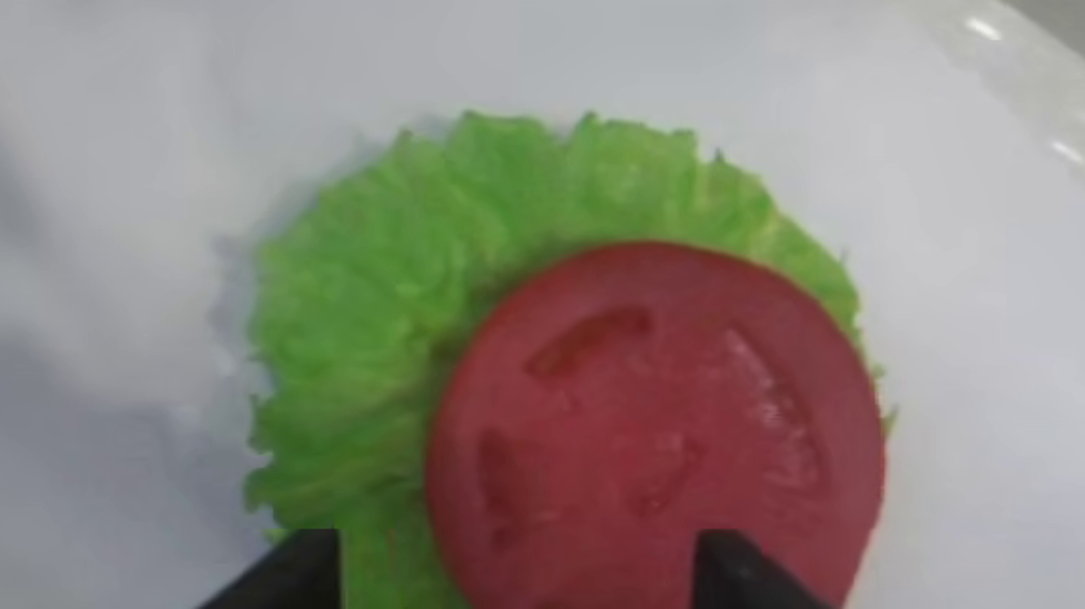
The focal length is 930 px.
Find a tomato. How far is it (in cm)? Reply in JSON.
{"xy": [652, 459], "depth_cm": 16.2}
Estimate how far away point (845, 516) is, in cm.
16.4
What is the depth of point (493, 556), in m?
0.165
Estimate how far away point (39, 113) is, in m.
0.182
